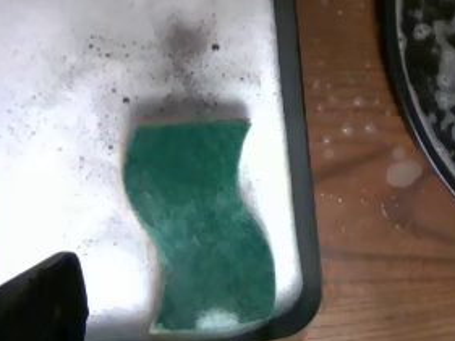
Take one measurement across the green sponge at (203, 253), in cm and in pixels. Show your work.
Actual span ≈ 11.6 cm
Edges: (180, 123), (218, 331)
Span in the image = √((218 − 180)² + (331 − 123)²) = 211 px
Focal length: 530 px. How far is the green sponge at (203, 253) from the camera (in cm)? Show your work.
Distance from the camera = focal length × actual span ÷ span in the image = 530 × 11.6 ÷ 211 = 29.1 cm
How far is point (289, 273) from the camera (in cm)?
31.5
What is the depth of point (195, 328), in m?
0.284
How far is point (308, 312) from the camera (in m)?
0.310
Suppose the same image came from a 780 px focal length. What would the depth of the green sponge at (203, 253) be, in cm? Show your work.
Distance from the camera = focal length × actual span ÷ span in the image = 780 × 11.6 ÷ 211 = 42.9 cm
